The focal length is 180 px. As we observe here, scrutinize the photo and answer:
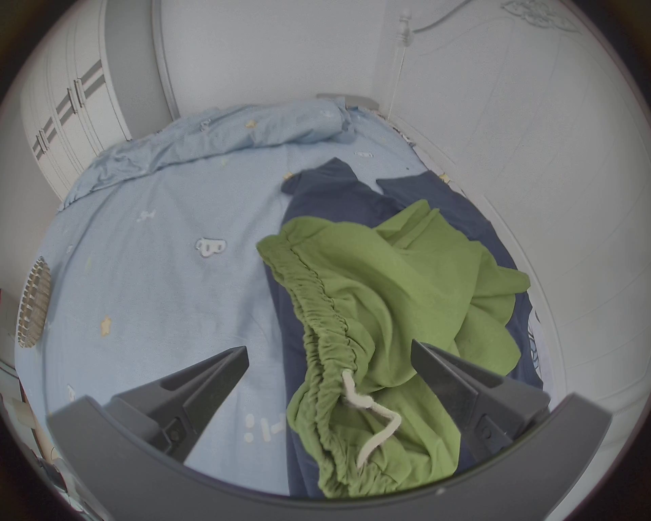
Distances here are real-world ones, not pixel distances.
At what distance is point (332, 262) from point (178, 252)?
25.0 cm

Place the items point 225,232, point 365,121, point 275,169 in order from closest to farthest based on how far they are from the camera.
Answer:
point 225,232 → point 275,169 → point 365,121

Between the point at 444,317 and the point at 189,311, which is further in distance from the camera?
the point at 189,311

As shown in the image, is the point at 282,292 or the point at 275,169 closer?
the point at 282,292

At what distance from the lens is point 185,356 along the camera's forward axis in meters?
0.157

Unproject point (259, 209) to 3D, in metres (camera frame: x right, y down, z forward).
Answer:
(-0.112, -0.088, 0.284)

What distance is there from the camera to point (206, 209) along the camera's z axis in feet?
0.927

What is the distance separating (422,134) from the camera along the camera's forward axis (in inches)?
19.61

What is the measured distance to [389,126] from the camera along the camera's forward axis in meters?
0.572

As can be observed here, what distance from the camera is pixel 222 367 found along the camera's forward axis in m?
0.063

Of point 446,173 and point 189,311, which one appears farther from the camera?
point 446,173

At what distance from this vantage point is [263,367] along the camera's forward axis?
0.163 meters

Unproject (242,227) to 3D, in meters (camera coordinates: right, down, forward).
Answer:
(-0.130, -0.053, 0.262)

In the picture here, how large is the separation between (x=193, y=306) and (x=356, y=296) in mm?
202

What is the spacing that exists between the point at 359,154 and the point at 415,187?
6.93 inches

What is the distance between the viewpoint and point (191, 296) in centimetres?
19.6

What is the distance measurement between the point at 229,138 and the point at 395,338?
58.3cm

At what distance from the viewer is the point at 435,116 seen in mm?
412

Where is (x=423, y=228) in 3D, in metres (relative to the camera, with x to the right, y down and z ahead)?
(0.165, -0.054, 0.267)

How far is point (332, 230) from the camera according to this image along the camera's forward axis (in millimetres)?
173

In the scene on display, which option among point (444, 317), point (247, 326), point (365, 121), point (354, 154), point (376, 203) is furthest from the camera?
point (365, 121)

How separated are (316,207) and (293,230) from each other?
0.356ft

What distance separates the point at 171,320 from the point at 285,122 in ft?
1.729
